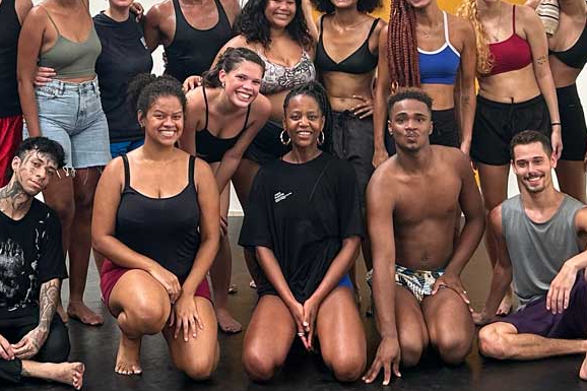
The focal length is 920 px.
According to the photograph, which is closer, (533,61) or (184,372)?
(184,372)

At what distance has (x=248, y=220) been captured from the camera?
3.48m

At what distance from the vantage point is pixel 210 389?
3174mm

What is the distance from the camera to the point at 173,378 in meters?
3.30

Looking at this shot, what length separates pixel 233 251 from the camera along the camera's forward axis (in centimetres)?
554

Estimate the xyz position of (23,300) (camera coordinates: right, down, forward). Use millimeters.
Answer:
(-989, 383, 3371)

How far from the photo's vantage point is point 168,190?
3381 mm

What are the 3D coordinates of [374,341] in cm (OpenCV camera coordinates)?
(32, 58, 371)

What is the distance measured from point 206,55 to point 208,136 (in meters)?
0.54

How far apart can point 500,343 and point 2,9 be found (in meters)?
2.40

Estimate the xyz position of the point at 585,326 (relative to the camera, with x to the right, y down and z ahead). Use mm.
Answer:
(1072, 480, 3456)

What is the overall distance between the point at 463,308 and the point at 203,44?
162 centimetres

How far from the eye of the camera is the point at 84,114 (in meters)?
3.85

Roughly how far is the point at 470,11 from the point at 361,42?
550 millimetres

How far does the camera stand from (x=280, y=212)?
11.4 ft

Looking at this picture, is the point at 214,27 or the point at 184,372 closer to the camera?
the point at 184,372

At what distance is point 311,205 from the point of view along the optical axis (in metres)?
3.47

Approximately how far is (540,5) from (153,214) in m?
2.07

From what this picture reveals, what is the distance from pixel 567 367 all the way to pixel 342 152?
1238mm

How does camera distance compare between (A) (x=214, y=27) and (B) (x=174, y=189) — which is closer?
(B) (x=174, y=189)

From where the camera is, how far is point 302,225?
137 inches
